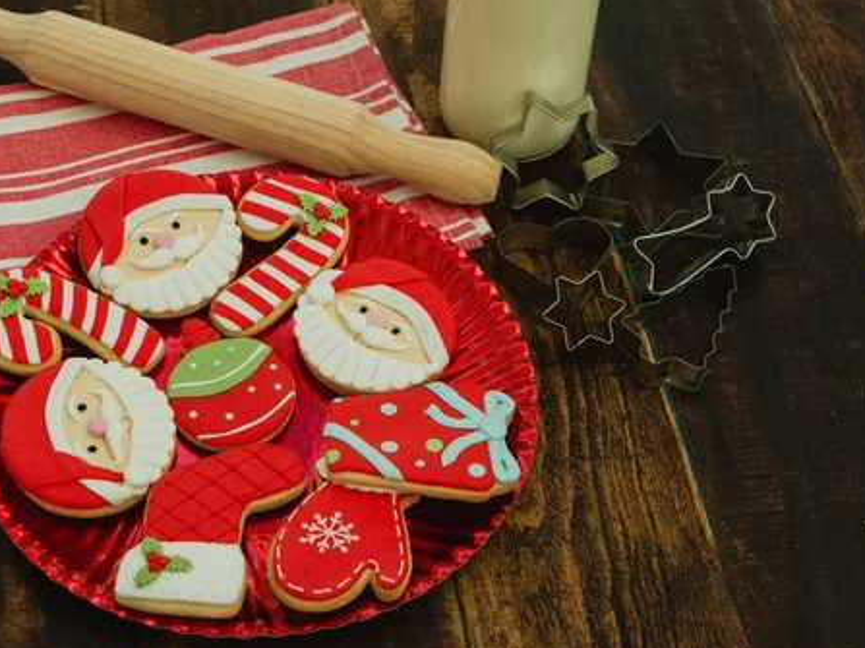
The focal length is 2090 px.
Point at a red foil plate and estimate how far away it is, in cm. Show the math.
Pixel: (302, 436)
Edges: (12, 536), (527, 347)
Span in pixels = sqrt((527 - 12)**2 + (536 - 347)**2) = 549 px
Real span ~ 26.7 cm
Depth = focal length * real span / span in pixels = 2090 * 26.7 / 549 = 101.6 cm
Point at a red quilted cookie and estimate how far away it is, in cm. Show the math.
Pixel: (204, 532)
Edges: (140, 610), (275, 445)
Span in pixels = sqrt((275 - 140)**2 + (610 - 445)**2) = 213 px
Real span ~ 9.9 cm
Depth = focal length * real span / span in pixels = 2090 * 9.9 / 213 = 97.1 cm
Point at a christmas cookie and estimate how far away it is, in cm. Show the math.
Pixel: (422, 441)
Edges: (324, 440), (507, 445)
Span in pixels = sqrt((507 - 324)**2 + (445 - 440)**2) = 183 px
Real span ~ 8.8 cm
Depth = focal length * real span / span in pixels = 2090 * 8.8 / 183 = 100.5 cm
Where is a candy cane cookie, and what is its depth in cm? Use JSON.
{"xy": [53, 312], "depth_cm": 103.3}
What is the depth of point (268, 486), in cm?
98.9
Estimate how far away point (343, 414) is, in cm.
100.3
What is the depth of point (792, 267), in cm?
115.6
